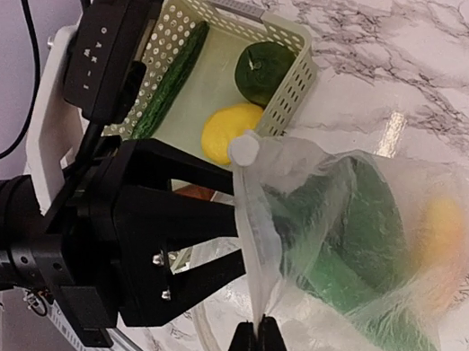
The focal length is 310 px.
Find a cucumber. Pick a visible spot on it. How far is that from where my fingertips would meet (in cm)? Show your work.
Where the fingertips would meet: pixel (250, 334), depth ≈ 9.4 cm
Cucumber: pixel (179, 71), depth ≈ 39.7 cm
Ahead = object depth − fingertip depth = 39.7 − 9.4 = 30.3 cm
Right of the fingertips ≈ -9.3 cm
Down from the fingertips ≈ -19.5 cm
Straight-line distance = √(ahead² + right² + down²) = √(30.3² + (-9.3)² + (-19.5)²) = 37.2 cm
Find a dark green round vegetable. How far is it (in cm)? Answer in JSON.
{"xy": [265, 62], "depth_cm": 31.3}
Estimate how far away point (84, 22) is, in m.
0.09
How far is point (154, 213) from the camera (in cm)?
11.2
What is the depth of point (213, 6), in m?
0.33
